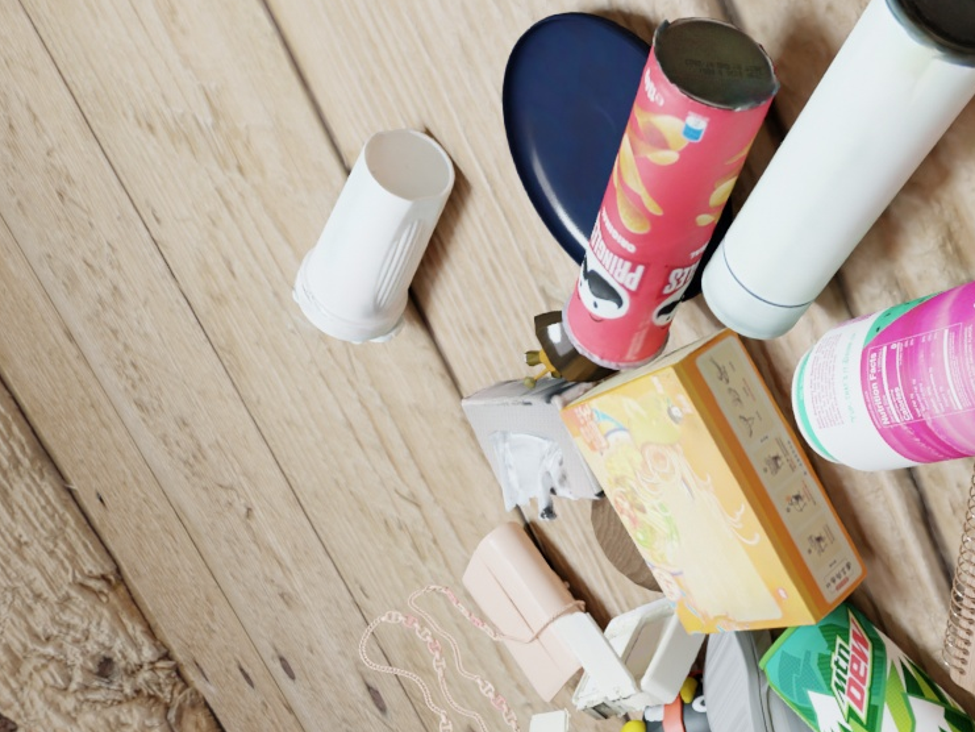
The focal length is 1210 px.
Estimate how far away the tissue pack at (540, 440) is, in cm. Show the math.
Opposite edges: (542, 378), (542, 520)
True size across the line of sight: about 11.6 cm
Size in the image = 520 - 378 = 142 px
Depth = focal length * true size / size in the image = 1210 * 11.6 / 142 = 98.8 cm
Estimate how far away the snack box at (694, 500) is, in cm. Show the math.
Opposite edges: (651, 362), (804, 626)
True size across the line of sight: about 21.2 cm
Size in the image = sqrt((804 - 651)^2 + (626 - 362)^2) = 305 px
Depth = focal length * true size / size in the image = 1210 * 21.2 / 305 = 84.1 cm
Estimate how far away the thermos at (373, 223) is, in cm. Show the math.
Opposite edges: (414, 130), (334, 337)
True size across the line of sight: about 18.5 cm
Size in the image = sqrt((414 - 334)^2 + (337 - 130)^2) = 222 px
Depth = focal length * true size / size in the image = 1210 * 18.5 / 222 = 100.8 cm
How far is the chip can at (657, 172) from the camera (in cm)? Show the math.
Opposite edges: (726, 23), (610, 370)
True size across the line of sight: about 21.4 cm
Size in the image = sqrt((726 - 610)^2 + (370 - 23)^2) = 366 px
Depth = focal length * true size / size in the image = 1210 * 21.4 / 366 = 70.7 cm
